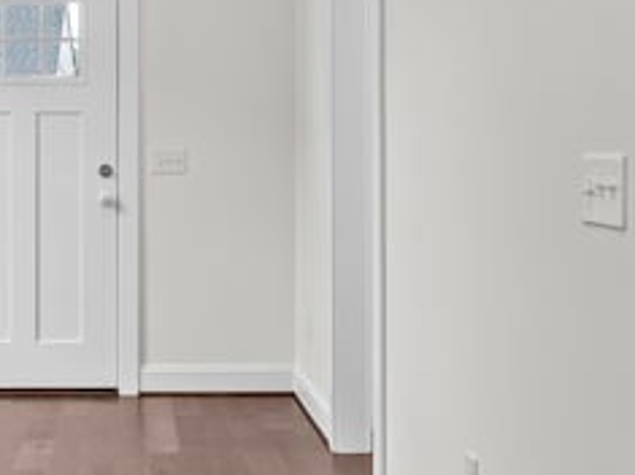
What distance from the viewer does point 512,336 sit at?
289 centimetres

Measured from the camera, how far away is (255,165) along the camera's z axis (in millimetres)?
6172

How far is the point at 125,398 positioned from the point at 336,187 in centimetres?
164

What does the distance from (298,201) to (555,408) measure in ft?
11.7

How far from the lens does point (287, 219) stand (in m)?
6.22

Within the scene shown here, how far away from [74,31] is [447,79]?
3.04m

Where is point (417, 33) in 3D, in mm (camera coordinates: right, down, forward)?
(278, -574, 3735)

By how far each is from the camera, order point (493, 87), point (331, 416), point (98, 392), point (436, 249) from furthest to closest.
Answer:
1. point (98, 392)
2. point (331, 416)
3. point (436, 249)
4. point (493, 87)

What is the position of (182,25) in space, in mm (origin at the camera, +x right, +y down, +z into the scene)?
(-628, -993, 6090)

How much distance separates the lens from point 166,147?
6.10 metres

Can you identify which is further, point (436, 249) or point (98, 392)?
point (98, 392)

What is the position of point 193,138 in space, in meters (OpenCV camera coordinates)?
(-0.58, -0.46, 6.12)

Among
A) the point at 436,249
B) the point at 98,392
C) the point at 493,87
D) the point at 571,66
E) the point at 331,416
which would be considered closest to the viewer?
the point at 571,66

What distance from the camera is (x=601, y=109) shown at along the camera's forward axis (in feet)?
7.70

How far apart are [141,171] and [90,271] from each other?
0.53 meters

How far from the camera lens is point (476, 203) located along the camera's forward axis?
315 centimetres

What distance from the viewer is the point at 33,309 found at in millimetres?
6060

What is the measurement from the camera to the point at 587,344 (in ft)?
8.02

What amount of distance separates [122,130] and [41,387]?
1259 millimetres

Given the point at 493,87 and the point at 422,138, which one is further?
the point at 422,138

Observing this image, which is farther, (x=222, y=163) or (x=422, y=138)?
(x=222, y=163)

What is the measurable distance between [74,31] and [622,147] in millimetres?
4169

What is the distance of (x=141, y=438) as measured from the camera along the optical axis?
5273 mm
